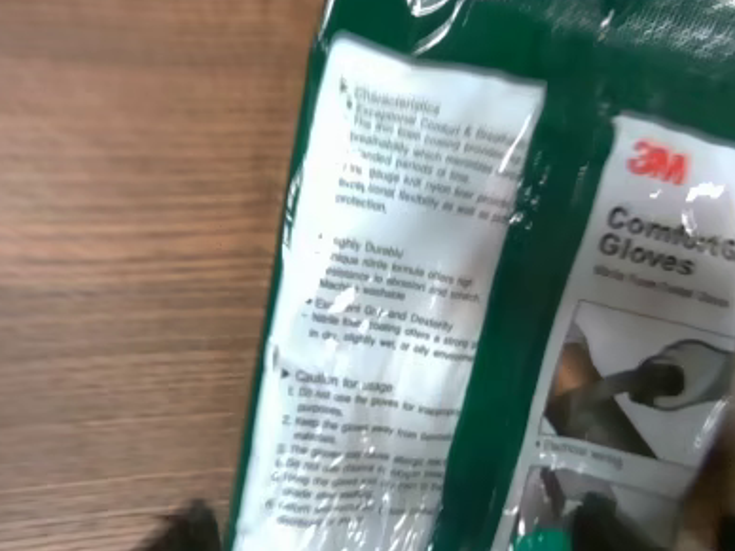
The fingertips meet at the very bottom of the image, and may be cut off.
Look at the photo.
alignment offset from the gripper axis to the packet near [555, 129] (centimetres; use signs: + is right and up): 3.6, 4.6
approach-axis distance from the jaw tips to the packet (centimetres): 8.8
